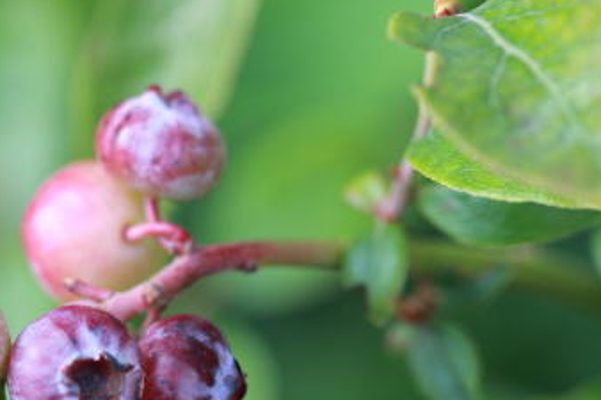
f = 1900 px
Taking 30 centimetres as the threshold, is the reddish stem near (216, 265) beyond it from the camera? no
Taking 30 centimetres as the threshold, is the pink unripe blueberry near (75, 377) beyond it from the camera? no
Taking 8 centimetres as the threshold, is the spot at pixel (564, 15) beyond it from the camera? yes
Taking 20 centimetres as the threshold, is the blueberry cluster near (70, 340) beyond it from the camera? no
